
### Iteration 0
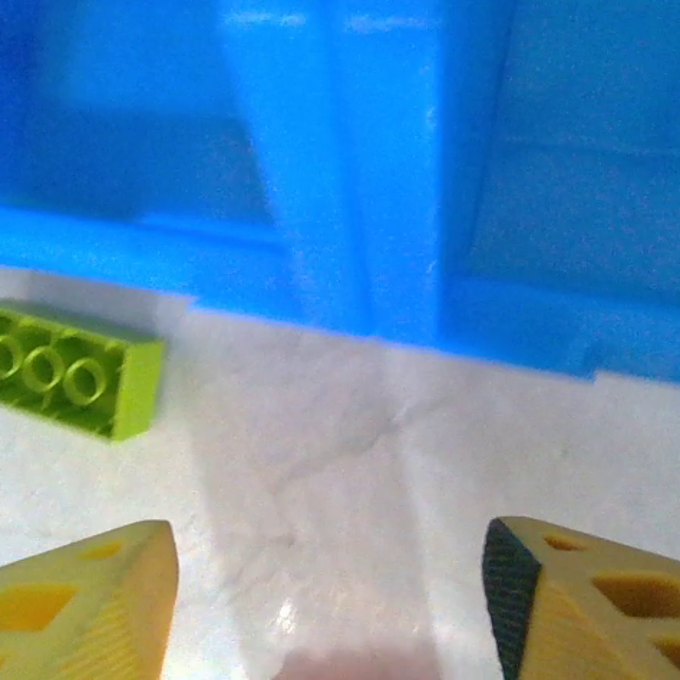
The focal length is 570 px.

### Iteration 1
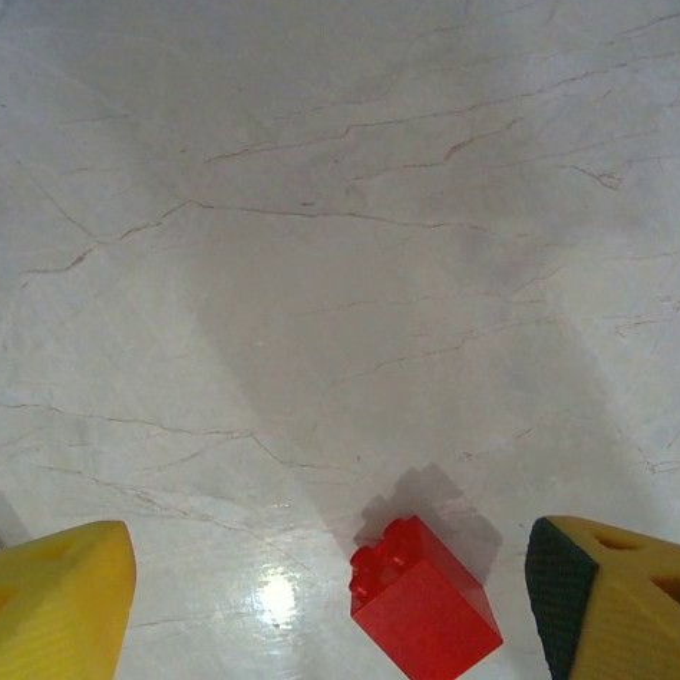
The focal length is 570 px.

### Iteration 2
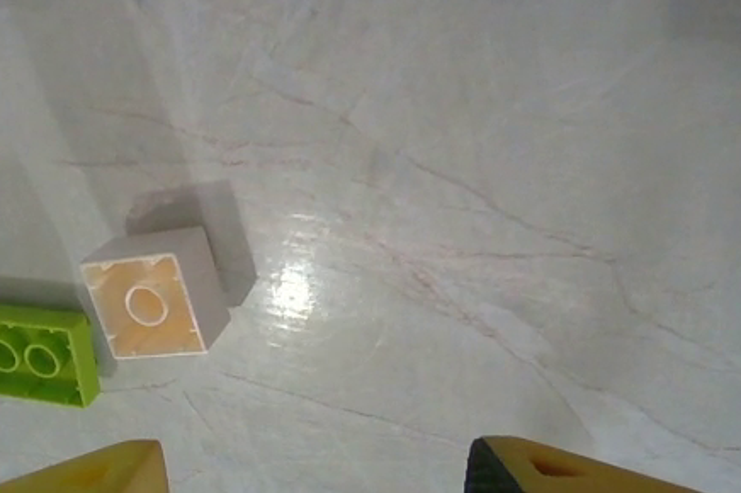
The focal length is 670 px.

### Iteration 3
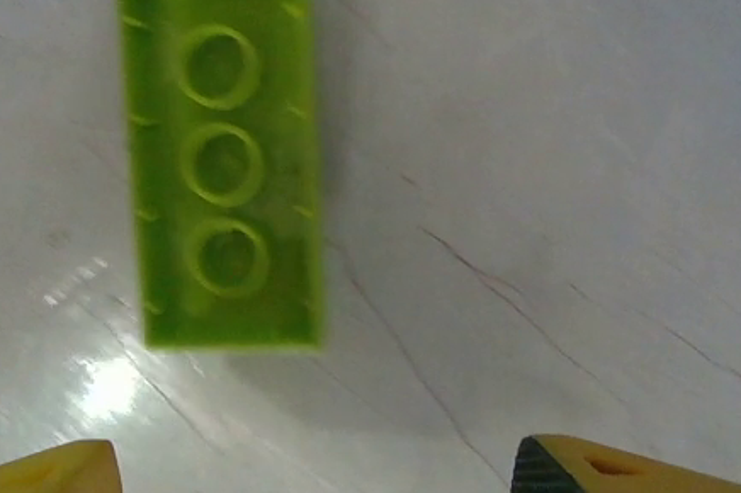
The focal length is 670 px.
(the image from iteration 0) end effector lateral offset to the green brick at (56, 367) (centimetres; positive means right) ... -8
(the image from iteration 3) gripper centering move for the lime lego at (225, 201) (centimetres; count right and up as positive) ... -2, 3
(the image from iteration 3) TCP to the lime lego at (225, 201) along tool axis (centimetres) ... 3
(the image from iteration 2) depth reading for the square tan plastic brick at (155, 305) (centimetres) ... 19
